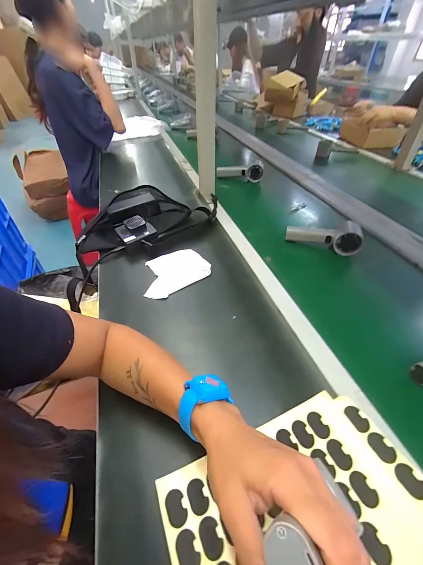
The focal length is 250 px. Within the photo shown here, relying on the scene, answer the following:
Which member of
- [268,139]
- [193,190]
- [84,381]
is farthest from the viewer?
[268,139]

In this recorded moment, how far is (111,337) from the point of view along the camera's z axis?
1.006 feet

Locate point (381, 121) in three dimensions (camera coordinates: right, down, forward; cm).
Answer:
(75.8, -71.9, 110.8)

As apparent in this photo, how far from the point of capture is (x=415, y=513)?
9.14 inches

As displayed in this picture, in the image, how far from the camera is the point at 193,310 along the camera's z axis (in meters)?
0.45

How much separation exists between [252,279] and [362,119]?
1173mm

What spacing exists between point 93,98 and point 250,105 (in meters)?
1.11

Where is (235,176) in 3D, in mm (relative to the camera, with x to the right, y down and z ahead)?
(83, -366, 855)

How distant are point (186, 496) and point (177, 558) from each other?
0.139ft

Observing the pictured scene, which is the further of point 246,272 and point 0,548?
point 246,272

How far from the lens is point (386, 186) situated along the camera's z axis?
0.91 metres

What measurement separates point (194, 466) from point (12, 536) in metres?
0.16

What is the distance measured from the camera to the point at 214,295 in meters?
0.46

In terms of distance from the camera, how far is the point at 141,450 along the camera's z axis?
31.6 centimetres

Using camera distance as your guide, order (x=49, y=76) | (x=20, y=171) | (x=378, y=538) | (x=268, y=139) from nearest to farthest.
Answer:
(x=378, y=538) < (x=49, y=76) < (x=268, y=139) < (x=20, y=171)

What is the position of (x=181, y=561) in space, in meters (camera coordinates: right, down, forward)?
(-0.027, 0.246, 0.218)

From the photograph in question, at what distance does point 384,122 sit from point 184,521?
1493mm

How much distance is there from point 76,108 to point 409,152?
1310mm

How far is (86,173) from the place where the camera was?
1260 millimetres

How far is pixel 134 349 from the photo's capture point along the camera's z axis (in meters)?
0.30

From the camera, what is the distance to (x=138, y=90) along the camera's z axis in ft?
7.50

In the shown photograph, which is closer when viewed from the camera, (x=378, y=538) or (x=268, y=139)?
(x=378, y=538)
